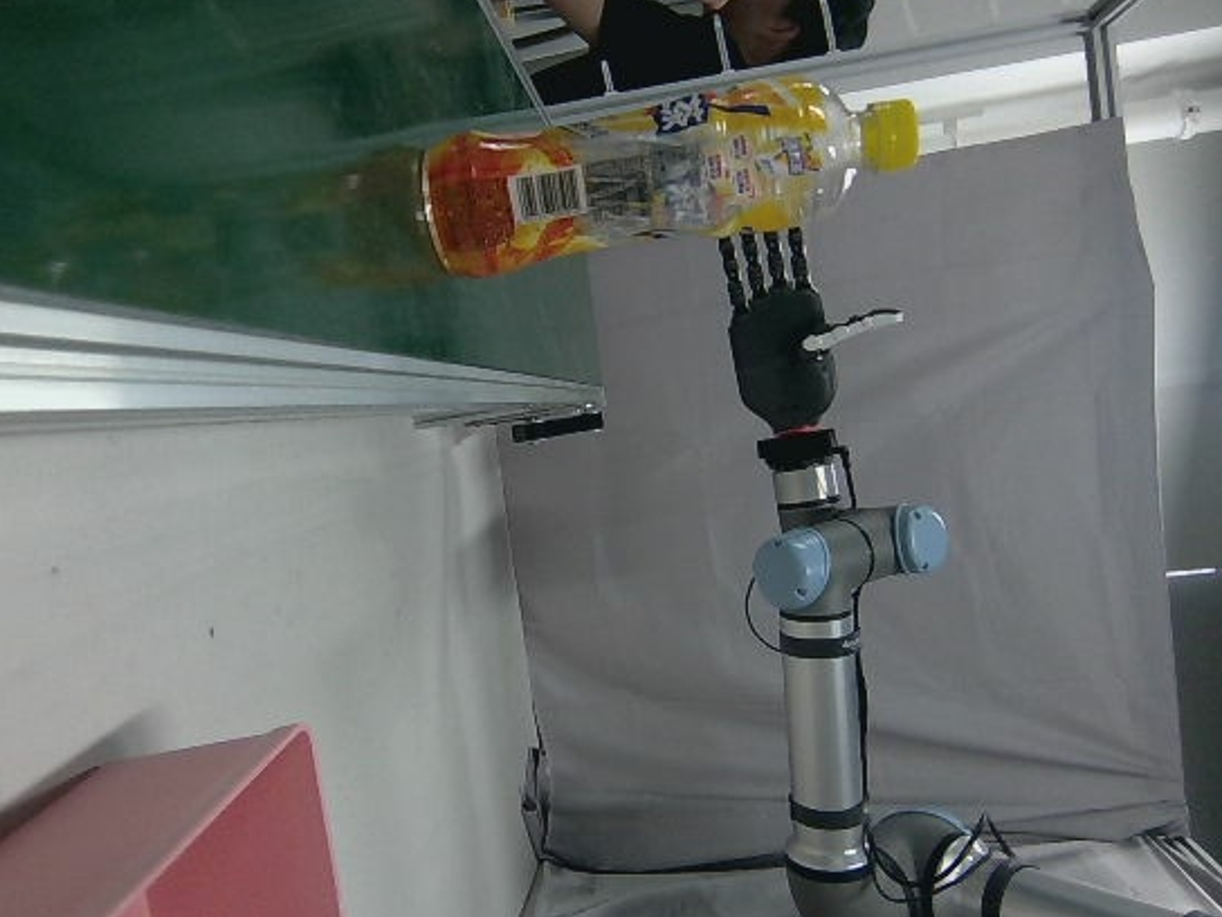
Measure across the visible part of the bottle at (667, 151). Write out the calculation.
Physical size ~ 6.0 cm
Opposite edges: (660, 105), (681, 231)
Size in the image = sqrt((681 - 660)**2 + (231 - 105)**2) = 128 px
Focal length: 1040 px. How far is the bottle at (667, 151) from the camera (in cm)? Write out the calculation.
Distance = focal length * physical size / size in the image = 1040 * 6.0 / 128 = 48.8 cm
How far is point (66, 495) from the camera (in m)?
0.511
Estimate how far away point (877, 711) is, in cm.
152.9
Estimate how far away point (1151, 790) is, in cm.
148.8
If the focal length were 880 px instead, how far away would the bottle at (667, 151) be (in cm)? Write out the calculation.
Distance = focal length * physical size / size in the image = 880 * 6.0 / 128 = 41.2 cm
